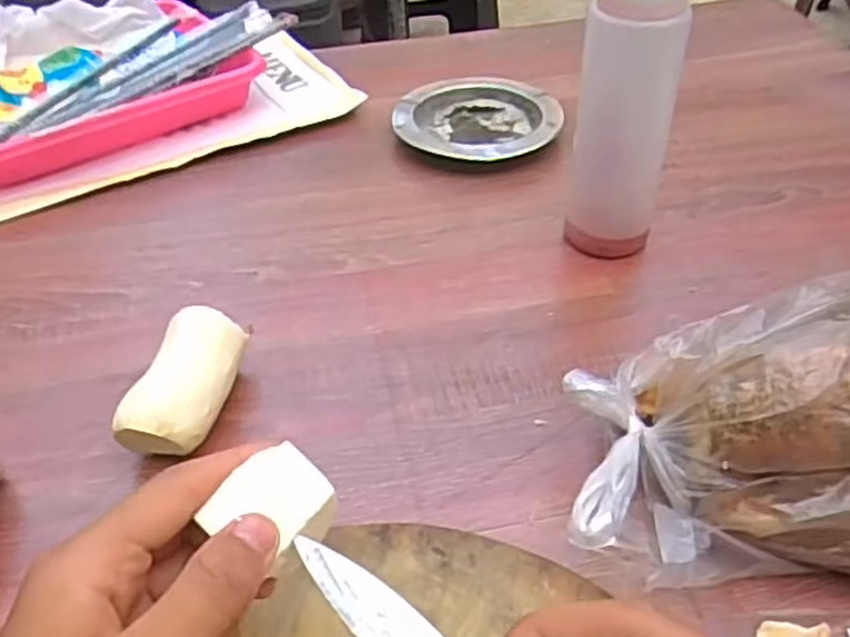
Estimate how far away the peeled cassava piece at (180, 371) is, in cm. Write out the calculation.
Endpoints: (225, 314), (139, 453)
Physical size: about 7.4 cm
Size in the image = sqrt((225 - 139)^2 + (453 - 314)^2) = 163 px
Focal length: about 810 px
Depth = focal length * physical size / size in the image = 810 * 7.4 / 163 = 36.8 cm
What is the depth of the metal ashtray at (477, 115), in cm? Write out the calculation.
Endpoints: (390, 119), (564, 119)
Physical size: about 11.9 cm
Size in the image = 564 - 390 = 174 px
Depth = focal length * physical size / size in the image = 810 * 11.9 / 174 = 55.4 cm
